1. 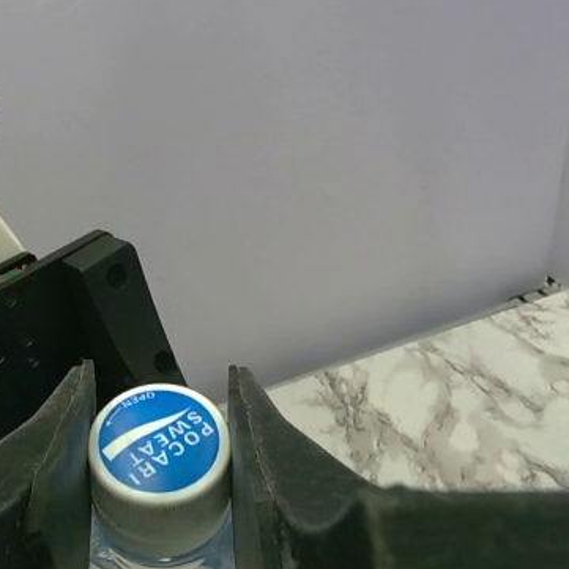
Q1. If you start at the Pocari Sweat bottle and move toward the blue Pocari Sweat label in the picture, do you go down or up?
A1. up

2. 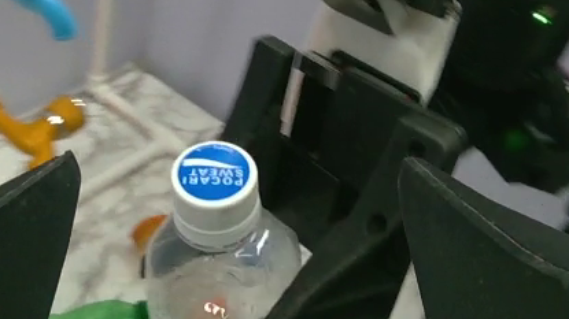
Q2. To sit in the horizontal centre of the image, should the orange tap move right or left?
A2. right

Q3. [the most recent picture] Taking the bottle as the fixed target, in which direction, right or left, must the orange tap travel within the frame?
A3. right

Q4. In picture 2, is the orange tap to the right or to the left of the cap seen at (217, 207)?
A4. left

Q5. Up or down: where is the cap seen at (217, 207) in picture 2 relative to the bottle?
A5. up

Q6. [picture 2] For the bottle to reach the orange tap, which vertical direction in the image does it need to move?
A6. up

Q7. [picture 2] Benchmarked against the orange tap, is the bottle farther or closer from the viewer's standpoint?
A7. closer

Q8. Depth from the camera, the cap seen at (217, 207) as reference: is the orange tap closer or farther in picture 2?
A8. farther

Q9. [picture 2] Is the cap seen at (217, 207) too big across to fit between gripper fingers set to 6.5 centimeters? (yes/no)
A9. no

